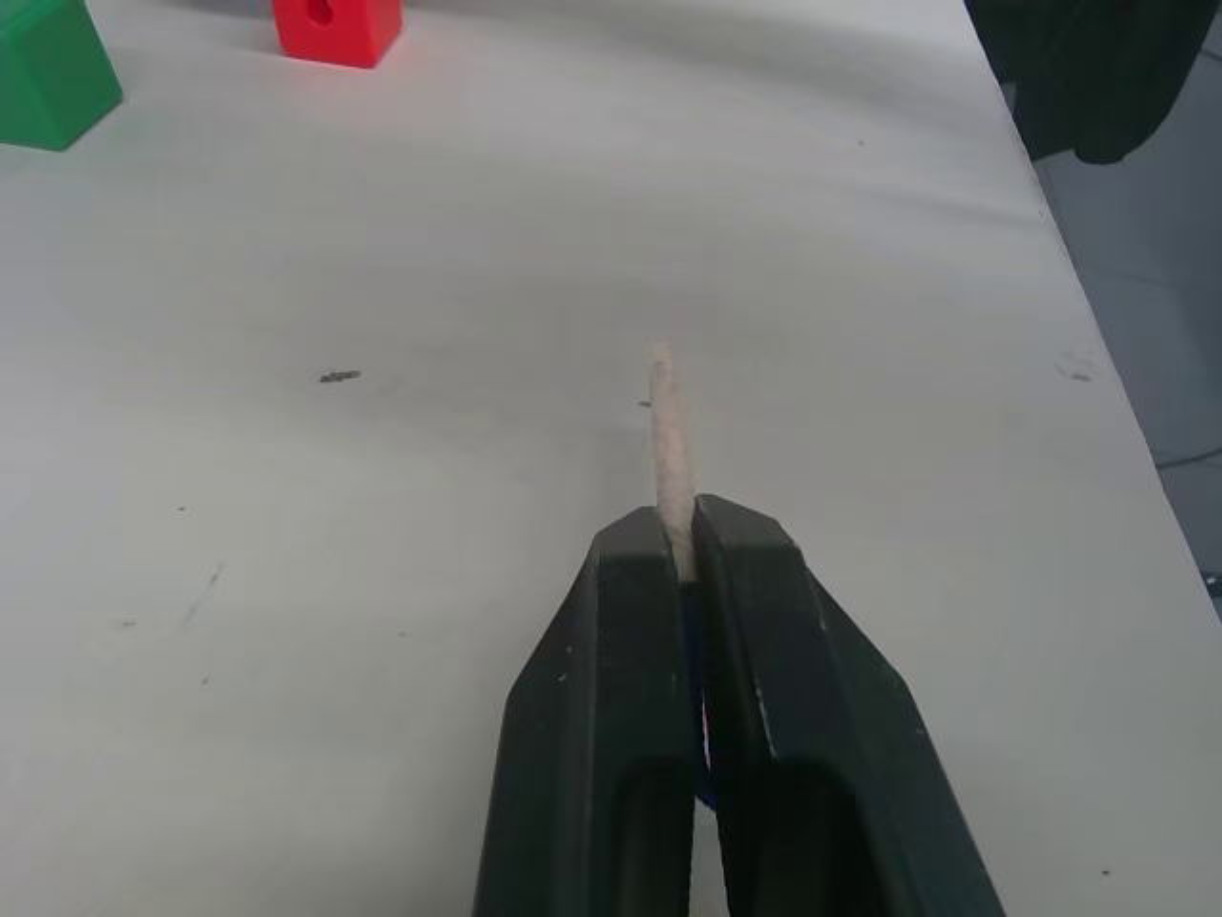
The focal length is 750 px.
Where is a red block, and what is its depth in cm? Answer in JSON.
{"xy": [350, 33], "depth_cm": 21.8}
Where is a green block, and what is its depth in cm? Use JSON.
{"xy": [58, 75], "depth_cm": 17.9}
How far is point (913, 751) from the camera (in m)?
0.06
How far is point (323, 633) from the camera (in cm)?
10.9
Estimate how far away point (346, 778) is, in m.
0.10
